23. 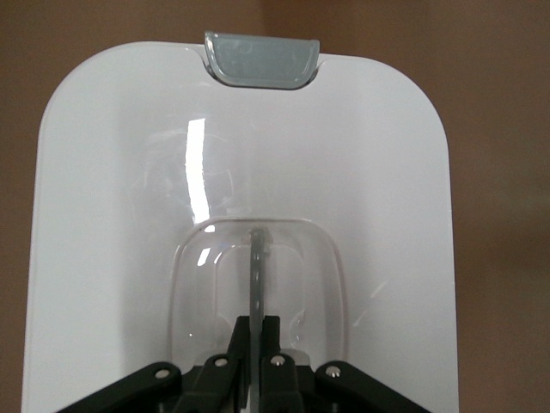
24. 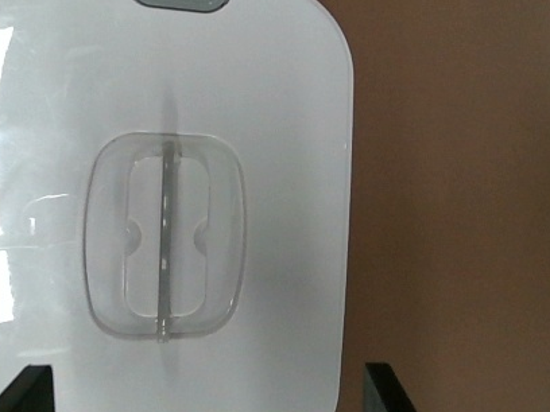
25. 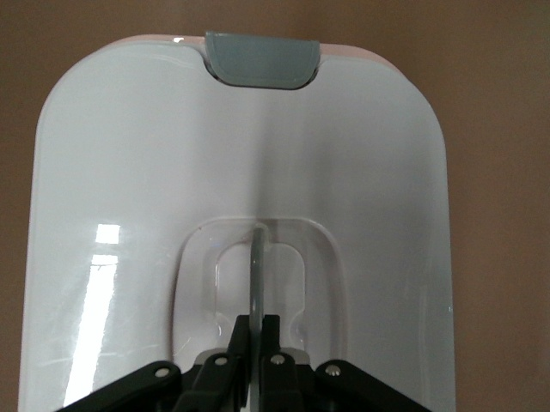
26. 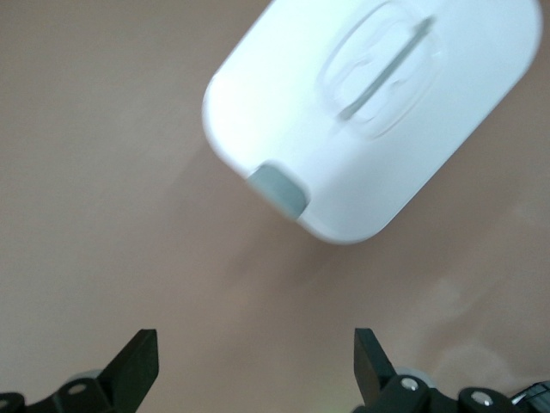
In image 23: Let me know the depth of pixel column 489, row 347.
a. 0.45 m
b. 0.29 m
a
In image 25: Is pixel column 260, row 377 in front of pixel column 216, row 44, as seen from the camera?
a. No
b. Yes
b
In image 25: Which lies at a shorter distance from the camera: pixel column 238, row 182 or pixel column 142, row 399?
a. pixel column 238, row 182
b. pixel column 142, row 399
b
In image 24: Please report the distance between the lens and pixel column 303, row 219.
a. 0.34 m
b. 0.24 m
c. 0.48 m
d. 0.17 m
a
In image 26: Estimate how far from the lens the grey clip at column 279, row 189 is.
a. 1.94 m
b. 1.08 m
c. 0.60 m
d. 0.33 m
d
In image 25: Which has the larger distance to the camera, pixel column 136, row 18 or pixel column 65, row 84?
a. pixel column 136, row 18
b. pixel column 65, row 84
a
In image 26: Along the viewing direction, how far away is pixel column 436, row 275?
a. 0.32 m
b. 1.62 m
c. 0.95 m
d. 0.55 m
d
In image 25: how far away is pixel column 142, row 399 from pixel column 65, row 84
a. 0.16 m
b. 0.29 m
a
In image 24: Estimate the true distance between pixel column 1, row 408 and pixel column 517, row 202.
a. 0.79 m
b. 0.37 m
b
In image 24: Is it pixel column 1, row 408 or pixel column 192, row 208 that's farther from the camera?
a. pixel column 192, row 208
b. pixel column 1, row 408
a
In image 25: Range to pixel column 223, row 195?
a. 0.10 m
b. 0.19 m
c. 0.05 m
b
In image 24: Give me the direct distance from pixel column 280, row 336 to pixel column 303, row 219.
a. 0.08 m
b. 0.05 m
a
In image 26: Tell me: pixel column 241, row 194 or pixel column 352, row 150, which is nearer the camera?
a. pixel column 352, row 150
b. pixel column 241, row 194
a
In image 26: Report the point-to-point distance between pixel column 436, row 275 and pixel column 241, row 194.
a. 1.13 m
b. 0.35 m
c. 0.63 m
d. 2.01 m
b
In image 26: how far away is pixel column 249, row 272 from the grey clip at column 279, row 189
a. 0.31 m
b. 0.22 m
b
